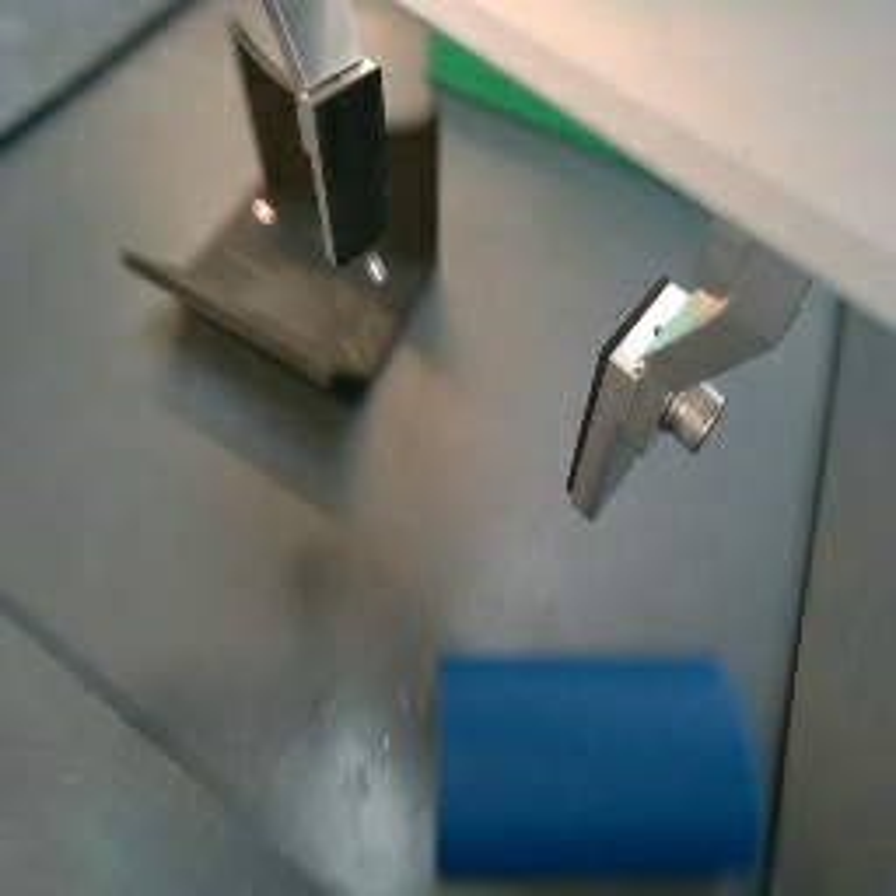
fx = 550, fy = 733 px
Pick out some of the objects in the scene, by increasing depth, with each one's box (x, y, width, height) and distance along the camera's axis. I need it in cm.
1. blue cylinder: [438, 654, 325, 221]; 16.8 cm
2. dark metal bracket: [122, 24, 316, 372]; 29.6 cm
3. green object: [430, 32, 214, 140]; 37.6 cm

